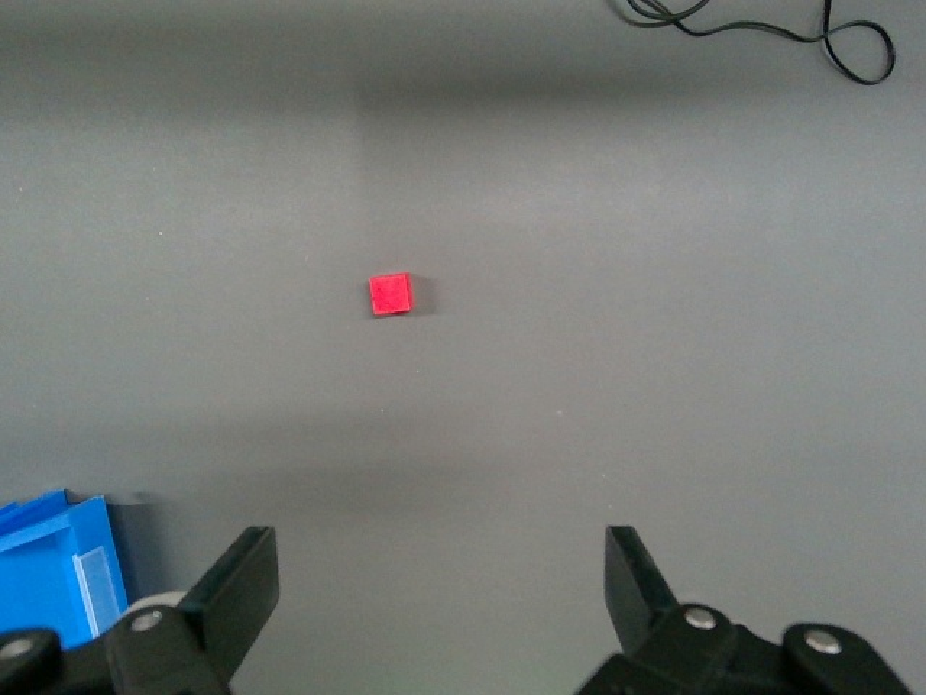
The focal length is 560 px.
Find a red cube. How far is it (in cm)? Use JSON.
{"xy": [391, 290], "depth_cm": 56.8}
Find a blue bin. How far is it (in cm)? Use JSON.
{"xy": [62, 585], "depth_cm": 58.0}
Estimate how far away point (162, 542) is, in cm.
63.2
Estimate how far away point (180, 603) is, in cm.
11.6
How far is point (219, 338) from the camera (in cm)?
59.4
